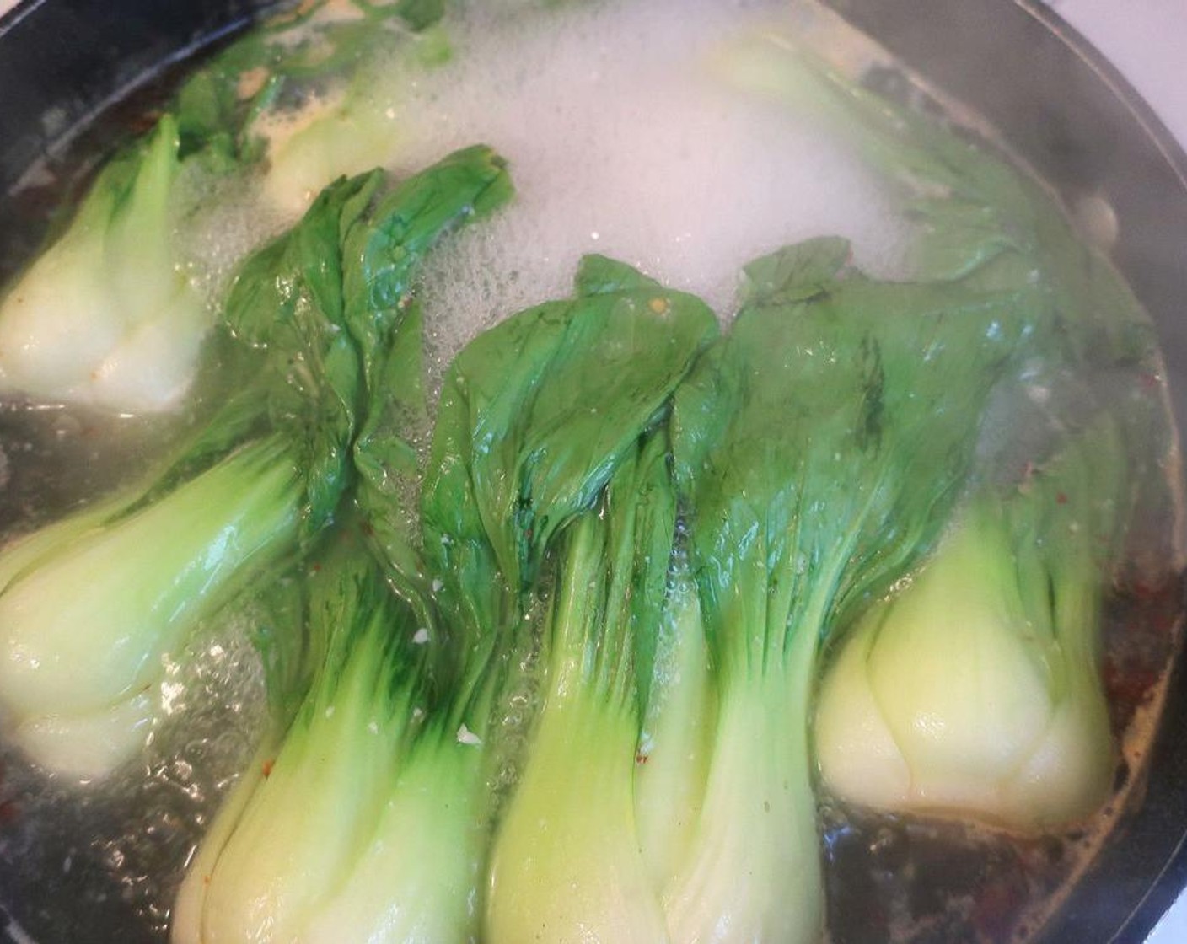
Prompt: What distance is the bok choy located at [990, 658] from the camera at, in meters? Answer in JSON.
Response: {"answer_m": 0.259}

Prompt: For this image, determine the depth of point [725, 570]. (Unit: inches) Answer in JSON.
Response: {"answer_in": 10.4}

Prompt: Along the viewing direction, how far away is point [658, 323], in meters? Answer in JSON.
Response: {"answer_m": 0.289}

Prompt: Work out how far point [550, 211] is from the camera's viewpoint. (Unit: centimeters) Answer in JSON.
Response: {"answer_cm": 33.4}

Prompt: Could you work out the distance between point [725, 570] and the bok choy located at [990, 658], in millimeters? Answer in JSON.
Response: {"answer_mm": 53}

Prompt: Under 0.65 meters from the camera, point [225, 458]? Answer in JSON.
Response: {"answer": true}

